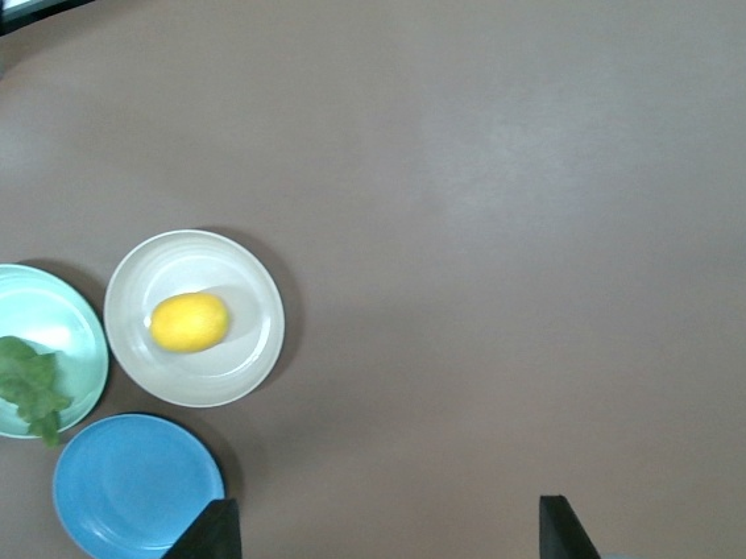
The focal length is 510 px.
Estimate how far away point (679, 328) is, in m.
0.574
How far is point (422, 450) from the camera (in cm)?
59.8
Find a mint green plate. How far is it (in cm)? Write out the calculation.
Pixel: (45, 313)
Opposite edges: (10, 264), (96, 401)
Span in pixels = √((96 − 10)² + (401 − 264)²) = 162 px
Actual span ≈ 17.5 cm
Depth = focal length × actual span ÷ span in pixels = 510 × 17.5 ÷ 162 = 55.1 cm
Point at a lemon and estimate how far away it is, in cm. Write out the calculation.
Pixel: (189, 322)
Opposite edges: (185, 293), (192, 351)
Span in pixels = √((192 − 185)² + (351 − 293)²) = 58 px
Actual span ≈ 6.0 cm
Depth = focal length × actual span ÷ span in pixels = 510 × 6.0 ÷ 58 = 52.8 cm
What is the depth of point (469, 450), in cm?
59.7
